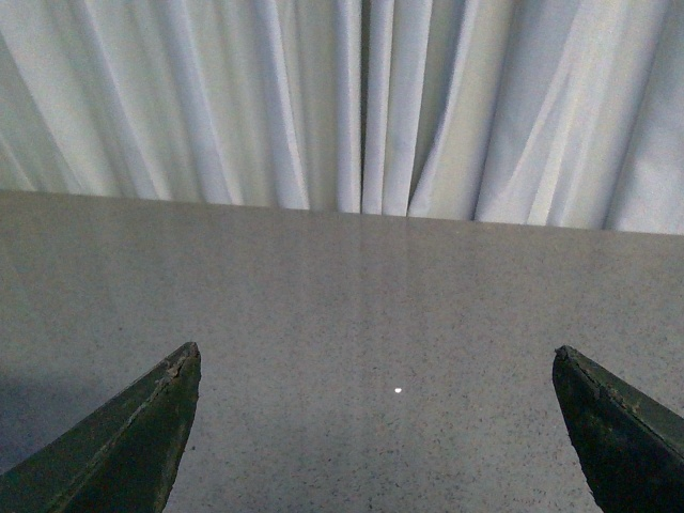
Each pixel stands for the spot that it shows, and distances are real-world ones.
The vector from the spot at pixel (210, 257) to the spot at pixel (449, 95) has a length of 38.6 cm.
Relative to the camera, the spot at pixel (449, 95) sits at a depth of 54.4 cm.
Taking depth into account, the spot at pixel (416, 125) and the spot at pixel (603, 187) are 28.7 cm apart.
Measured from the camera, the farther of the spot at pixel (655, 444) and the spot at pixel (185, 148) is the spot at pixel (185, 148).
